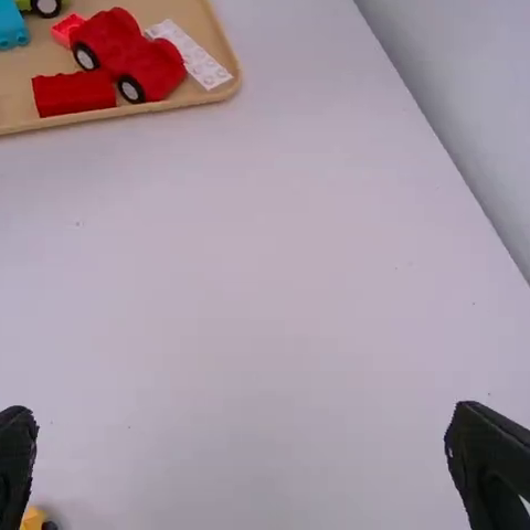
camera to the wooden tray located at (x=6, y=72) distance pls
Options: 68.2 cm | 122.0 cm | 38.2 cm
38.2 cm
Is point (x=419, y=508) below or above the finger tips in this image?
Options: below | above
below
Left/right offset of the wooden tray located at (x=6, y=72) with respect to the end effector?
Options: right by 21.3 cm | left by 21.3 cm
left by 21.3 cm
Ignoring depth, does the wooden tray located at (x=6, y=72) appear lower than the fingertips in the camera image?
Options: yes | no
no
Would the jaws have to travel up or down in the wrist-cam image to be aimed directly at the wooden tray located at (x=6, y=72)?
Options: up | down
up
